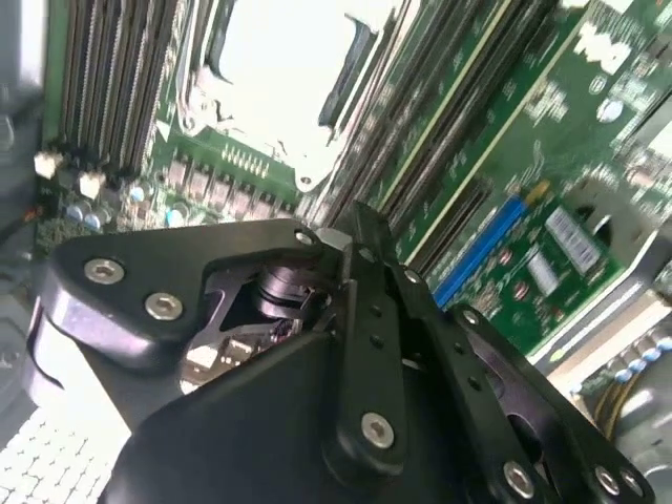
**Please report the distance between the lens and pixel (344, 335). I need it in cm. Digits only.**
8.5

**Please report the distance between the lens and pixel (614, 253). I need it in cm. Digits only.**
12.4

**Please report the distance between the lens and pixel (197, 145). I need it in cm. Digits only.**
18.5

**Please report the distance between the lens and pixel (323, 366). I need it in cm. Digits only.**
8.3

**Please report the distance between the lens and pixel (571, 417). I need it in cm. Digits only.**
9.7

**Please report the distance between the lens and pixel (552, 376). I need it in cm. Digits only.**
22.4

